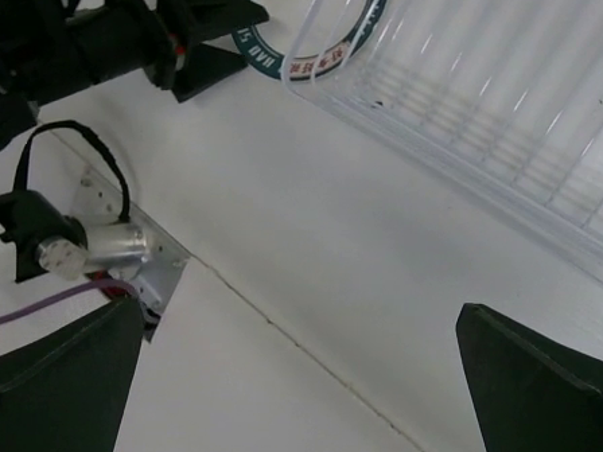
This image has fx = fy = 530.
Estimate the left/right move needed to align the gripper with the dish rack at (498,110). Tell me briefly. Looks like 16.3 centimeters to the right.
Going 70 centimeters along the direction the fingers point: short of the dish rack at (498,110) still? No
